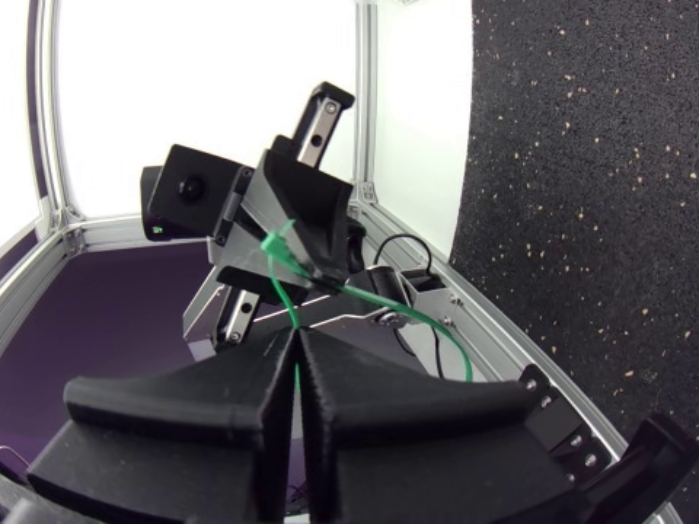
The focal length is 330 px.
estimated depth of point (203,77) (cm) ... 59.3
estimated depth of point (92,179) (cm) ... 60.5
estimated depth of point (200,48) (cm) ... 55.7
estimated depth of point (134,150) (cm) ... 61.5
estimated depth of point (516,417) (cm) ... 4.2
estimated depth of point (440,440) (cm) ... 4.3
